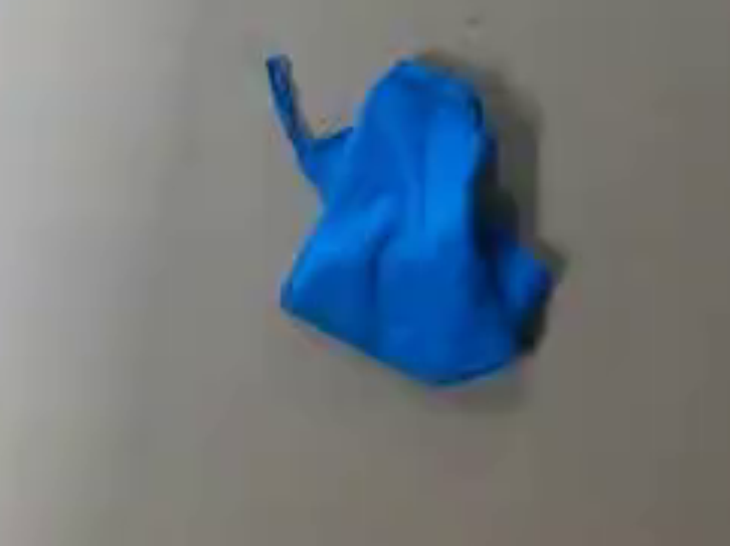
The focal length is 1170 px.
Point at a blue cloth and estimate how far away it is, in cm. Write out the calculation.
Position in the image: (408, 273)
Endpoints: (404, 60), (420, 377)
Apparent size = √((420 - 404)² + (377 - 60)²) = 317 px
Physical size ≈ 15.4 cm
Depth = focal length × physical size / apparent size = 1170 × 15.4 / 317 = 56.8 cm
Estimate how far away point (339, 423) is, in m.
0.616
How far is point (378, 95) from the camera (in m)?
0.557
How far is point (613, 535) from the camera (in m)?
0.626
